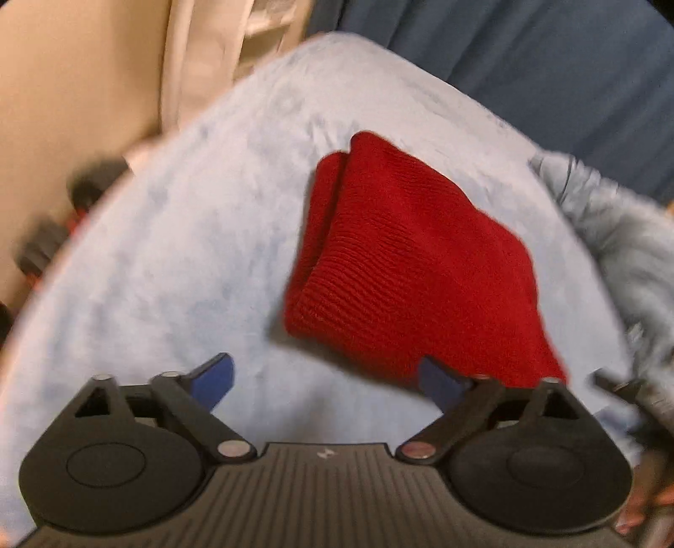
> In three-dimensional space, how far apart are the point at [63, 198] and the point at [499, 514]?
Roughly 89.8 centimeters.
> Need depth of the point at [96, 95] from the camera.
Looks like 50.8 centimeters.
> Give the depth of the point at [446, 531] relative to the camera.
That's 3.6 centimeters.
> Estimate the distance from the camera to the point at [100, 390].
Roughly 7.4 centimeters.
> What's the length of the vector from the point at [560, 100] to the point at [96, 95]?
Around 162.8 centimeters.
> Please determine whether the point at [499, 514] is closer to the camera than the point at [560, 100]. (Y/N)
Y
> Which is nearer to us in this shot, the point at [63, 198] or the point at [541, 94]?
That's the point at [63, 198].
